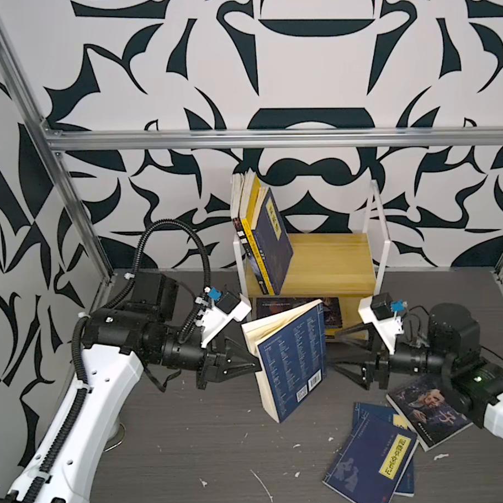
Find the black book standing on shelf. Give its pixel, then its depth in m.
(239, 228), 0.764 m
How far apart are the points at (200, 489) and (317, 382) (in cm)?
34.3
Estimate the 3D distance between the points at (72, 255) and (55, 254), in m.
0.081
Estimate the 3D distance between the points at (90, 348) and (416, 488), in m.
0.681
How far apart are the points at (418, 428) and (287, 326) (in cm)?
46.0
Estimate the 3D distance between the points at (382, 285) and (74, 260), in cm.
81.3
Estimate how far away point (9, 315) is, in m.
0.858
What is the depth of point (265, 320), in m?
0.641
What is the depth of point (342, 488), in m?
0.833
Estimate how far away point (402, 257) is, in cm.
125.0
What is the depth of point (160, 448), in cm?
90.0
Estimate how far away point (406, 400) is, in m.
0.954
